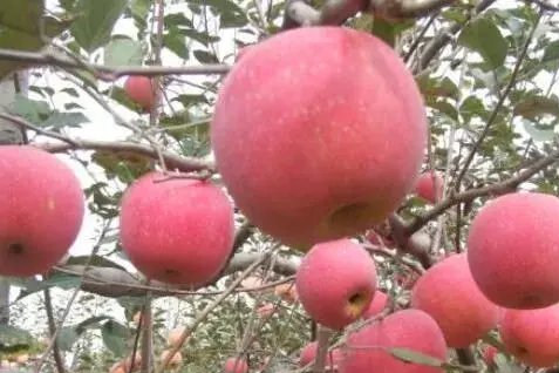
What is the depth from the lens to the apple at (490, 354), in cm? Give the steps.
Edges: (490, 344), (490, 366)
True size parallel to the image plane ≈ 5.5 cm
Apparent size = 366 − 344 = 22 px
Focal length ≈ 810 px
Distance from the camera = focal length × true size ÷ apparent size = 810 × 5.5 ÷ 22 = 202.5 cm
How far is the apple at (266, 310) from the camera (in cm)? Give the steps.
Edges: (257, 310), (275, 310)
True size parallel to the image plane ≈ 6.6 cm
Apparent size = 275 − 257 = 18 px
Distance from the camera = focal length × true size ÷ apparent size = 810 × 6.6 ÷ 18 = 297.0 cm
